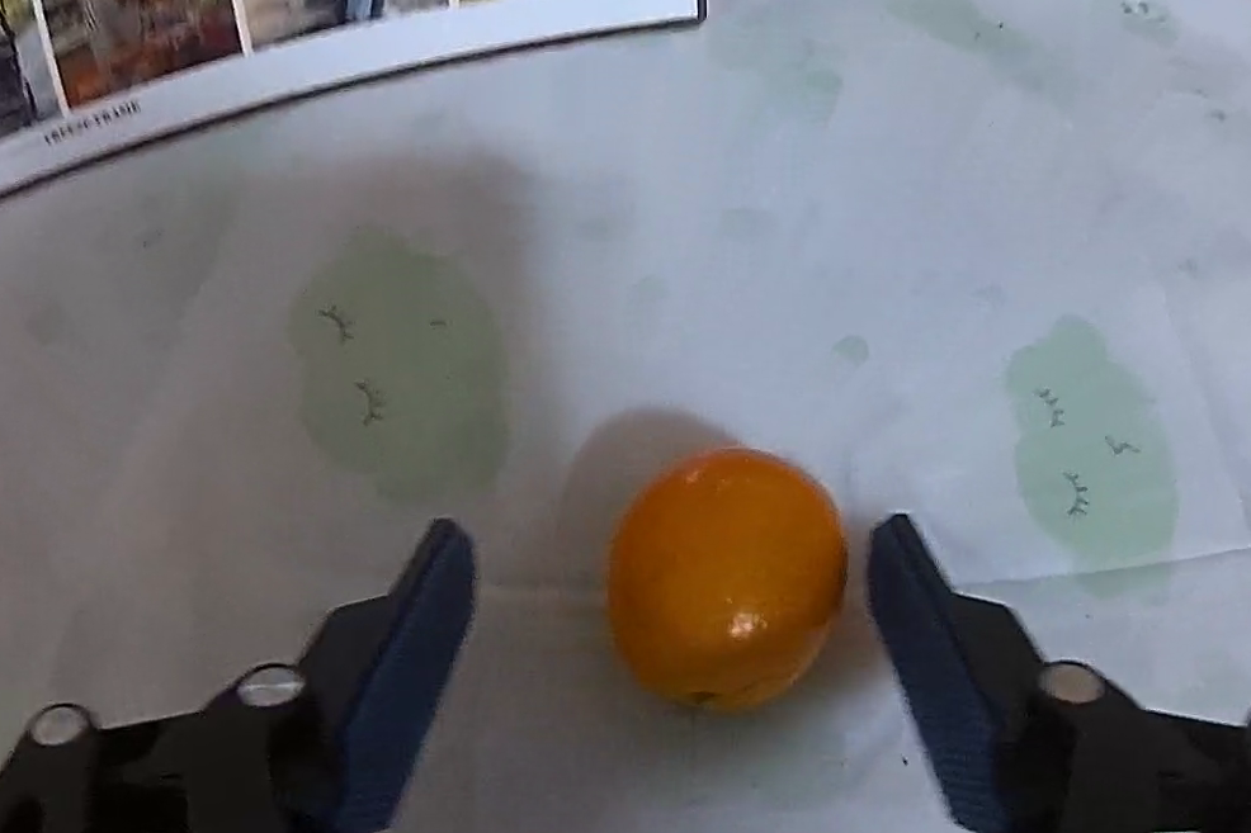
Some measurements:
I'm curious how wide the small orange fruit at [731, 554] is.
about 3.5 cm

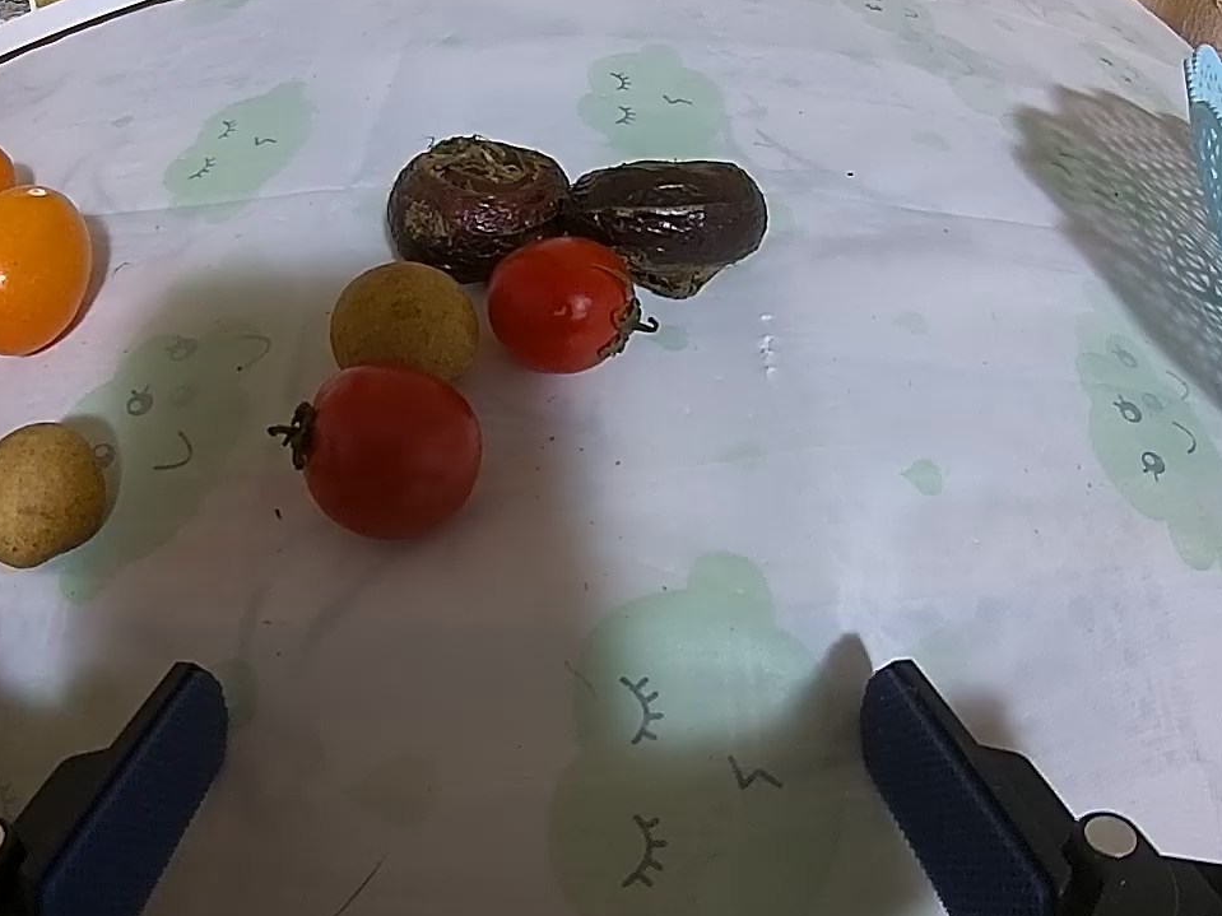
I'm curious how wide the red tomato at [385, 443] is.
about 2.8 cm

